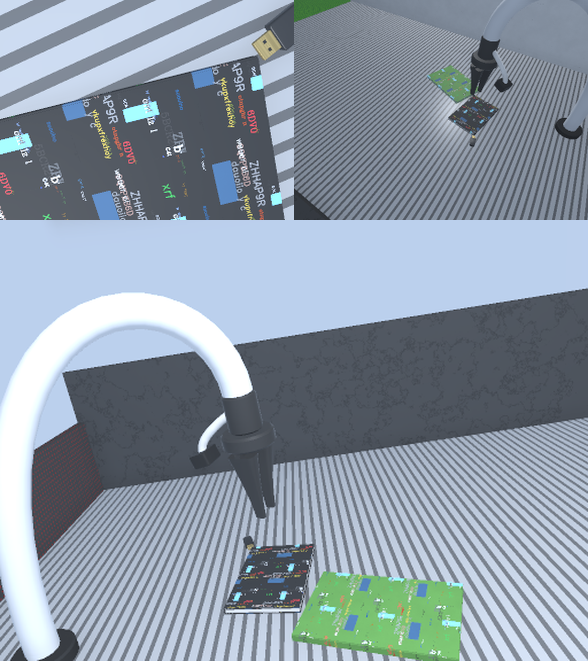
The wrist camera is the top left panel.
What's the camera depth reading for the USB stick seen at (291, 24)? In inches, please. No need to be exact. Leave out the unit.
8
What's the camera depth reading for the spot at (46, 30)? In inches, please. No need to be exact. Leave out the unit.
8
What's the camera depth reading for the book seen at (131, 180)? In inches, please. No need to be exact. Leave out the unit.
8
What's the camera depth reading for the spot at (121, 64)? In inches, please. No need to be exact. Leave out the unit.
8
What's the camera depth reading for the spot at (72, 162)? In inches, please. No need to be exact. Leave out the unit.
8
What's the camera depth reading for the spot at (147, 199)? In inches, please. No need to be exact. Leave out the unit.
8
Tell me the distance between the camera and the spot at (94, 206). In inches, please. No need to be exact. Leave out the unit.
8
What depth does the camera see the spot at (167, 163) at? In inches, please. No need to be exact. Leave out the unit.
8
